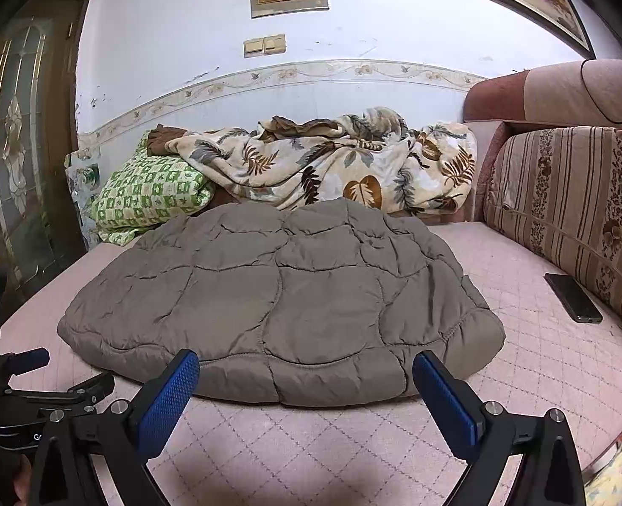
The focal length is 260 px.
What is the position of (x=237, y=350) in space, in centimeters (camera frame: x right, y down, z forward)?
(-5.8, 7.6, 18.8)

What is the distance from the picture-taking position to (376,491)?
124mm

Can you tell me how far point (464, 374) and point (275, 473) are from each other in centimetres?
18.0

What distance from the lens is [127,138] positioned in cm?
94.6

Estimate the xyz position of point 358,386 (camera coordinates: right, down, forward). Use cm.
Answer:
(3.6, 9.8, 17.2)

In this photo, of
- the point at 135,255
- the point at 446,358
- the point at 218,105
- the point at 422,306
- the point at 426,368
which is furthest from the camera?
the point at 218,105

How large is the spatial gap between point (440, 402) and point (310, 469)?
0.139 meters

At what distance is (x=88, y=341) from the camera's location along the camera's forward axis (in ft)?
0.668

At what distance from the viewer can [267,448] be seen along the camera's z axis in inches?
6.45

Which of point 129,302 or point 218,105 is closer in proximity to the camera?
point 129,302

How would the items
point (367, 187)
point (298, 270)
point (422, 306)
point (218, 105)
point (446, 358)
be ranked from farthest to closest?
point (218, 105), point (367, 187), point (298, 270), point (422, 306), point (446, 358)

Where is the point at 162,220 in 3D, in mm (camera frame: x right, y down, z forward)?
(-466, -112, 724)

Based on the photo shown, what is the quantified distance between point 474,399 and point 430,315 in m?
0.149

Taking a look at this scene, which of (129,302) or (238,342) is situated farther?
(129,302)

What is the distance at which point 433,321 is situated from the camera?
0.197 m

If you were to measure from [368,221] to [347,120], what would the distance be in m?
0.622

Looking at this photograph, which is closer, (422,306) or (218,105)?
(422,306)

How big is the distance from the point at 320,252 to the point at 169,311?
16.5 centimetres

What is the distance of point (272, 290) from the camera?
0.755 feet

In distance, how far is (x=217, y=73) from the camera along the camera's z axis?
2.804 ft

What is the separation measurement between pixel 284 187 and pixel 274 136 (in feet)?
0.932

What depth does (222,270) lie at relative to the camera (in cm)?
25.2

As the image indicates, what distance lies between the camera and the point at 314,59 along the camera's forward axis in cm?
83.2
